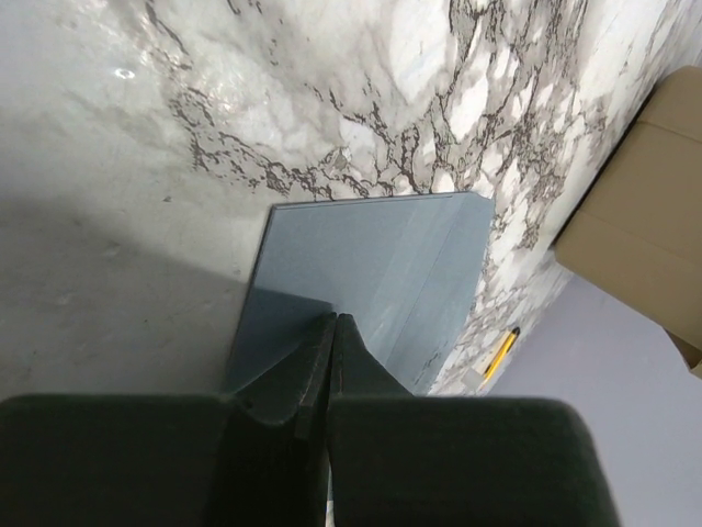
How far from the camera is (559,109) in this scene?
217 millimetres

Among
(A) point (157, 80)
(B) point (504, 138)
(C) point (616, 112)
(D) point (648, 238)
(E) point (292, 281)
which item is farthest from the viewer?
(D) point (648, 238)

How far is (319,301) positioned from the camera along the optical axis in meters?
0.138

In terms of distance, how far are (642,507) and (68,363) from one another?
986mm

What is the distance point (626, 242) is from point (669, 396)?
578mm

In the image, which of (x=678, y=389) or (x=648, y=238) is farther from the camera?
(x=678, y=389)

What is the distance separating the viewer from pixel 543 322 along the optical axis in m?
0.886

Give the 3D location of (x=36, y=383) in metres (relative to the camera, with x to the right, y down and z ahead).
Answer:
(-0.058, 0.021, 0.077)

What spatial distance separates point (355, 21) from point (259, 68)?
0.082 ft

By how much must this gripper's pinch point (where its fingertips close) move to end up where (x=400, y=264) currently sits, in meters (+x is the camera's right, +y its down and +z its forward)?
(0.025, -0.021, 0.019)

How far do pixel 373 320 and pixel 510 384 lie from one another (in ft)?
2.659

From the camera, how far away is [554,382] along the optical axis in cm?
86.1

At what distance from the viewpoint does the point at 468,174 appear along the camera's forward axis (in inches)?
6.89

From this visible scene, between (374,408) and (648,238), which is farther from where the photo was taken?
(648,238)

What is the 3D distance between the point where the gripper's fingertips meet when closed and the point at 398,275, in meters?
0.037

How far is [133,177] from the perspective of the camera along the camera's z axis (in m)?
0.070

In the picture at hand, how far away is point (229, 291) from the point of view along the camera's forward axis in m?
0.104

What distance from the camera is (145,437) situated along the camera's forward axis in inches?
1.23

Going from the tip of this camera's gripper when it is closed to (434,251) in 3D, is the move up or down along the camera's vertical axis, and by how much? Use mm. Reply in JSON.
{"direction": "up", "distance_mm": 26}

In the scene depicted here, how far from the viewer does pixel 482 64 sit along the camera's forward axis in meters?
0.135

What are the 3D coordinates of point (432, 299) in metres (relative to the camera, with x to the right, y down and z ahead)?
(0.040, 0.015, 0.219)

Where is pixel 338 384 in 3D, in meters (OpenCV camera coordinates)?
(-0.003, 0.023, 0.085)

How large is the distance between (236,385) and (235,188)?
0.068 m

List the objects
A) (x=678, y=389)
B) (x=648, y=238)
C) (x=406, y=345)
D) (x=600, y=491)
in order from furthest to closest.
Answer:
(x=678, y=389), (x=648, y=238), (x=406, y=345), (x=600, y=491)

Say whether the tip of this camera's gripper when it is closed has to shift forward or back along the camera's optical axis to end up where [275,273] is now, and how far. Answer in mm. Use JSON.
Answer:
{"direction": "back", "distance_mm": 36}

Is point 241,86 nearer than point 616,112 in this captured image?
Yes

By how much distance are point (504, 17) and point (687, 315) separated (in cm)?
35.0
